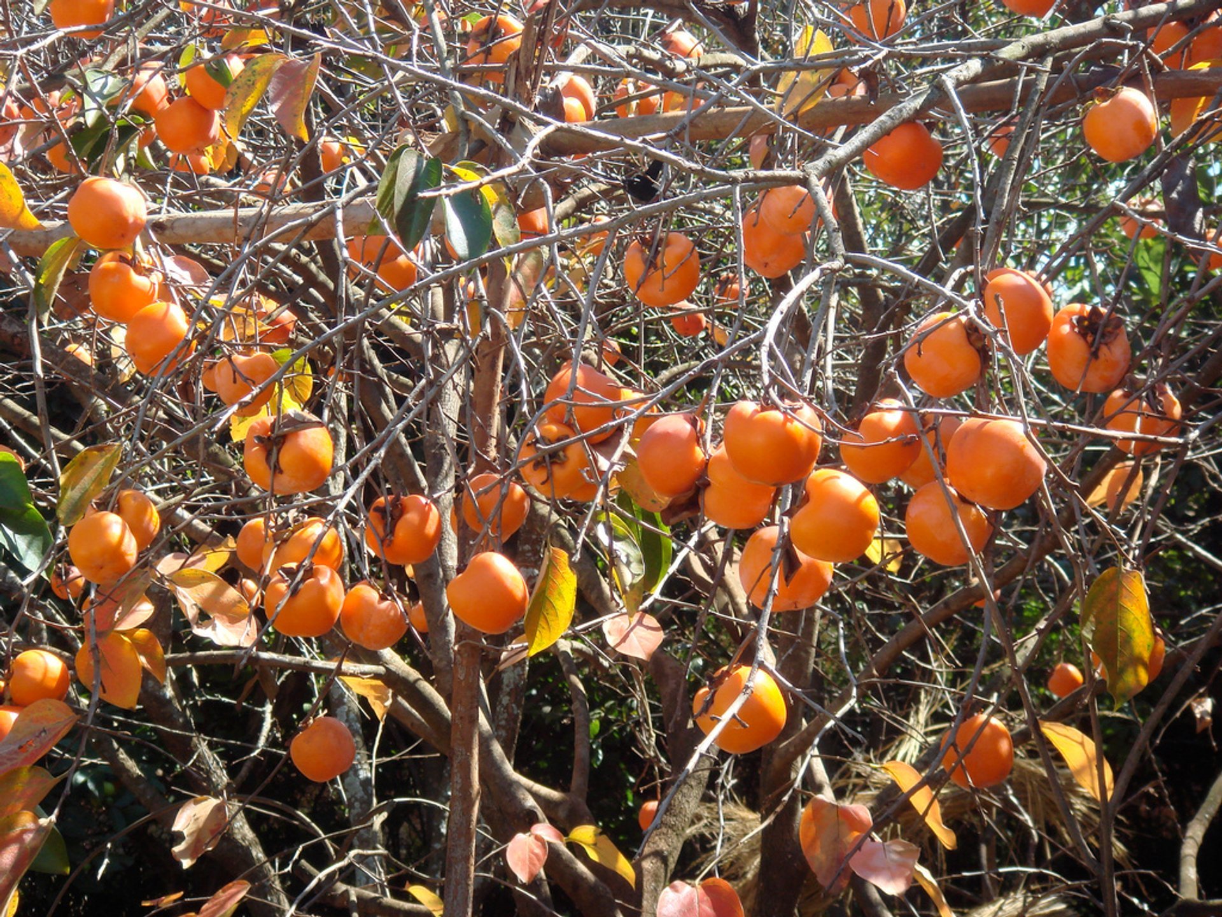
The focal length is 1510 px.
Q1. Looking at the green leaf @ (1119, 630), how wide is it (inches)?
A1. 2 inches, roughly.

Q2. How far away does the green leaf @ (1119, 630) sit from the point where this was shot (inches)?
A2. Looks like 42 inches.

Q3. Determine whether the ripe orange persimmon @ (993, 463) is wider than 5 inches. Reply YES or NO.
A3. NO

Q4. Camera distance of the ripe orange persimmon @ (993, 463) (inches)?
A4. The ripe orange persimmon @ (993, 463) sits about 37 inches away.

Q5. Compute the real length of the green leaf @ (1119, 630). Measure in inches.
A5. Around 4 inches long.

